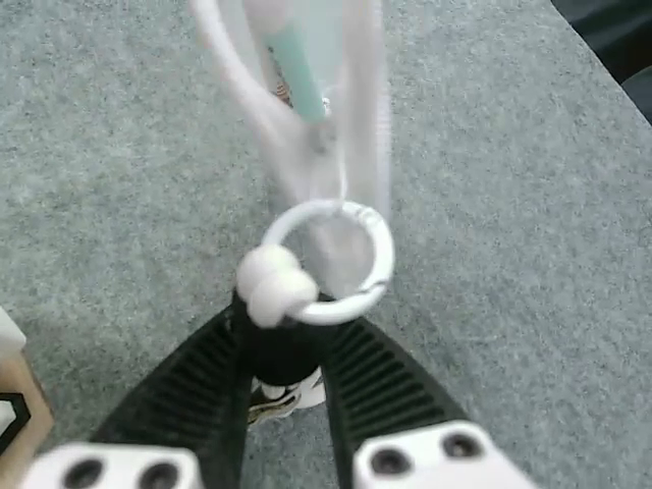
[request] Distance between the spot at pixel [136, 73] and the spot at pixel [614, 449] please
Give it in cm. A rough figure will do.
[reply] 40 cm.
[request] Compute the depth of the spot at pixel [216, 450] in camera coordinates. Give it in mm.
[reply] 84 mm.
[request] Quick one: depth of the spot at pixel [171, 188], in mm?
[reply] 290 mm.
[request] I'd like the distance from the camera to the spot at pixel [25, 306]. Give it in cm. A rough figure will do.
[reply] 25 cm.
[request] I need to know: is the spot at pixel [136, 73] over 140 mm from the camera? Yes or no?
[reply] Yes.
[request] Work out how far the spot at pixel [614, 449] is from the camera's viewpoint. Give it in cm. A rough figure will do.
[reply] 29 cm.
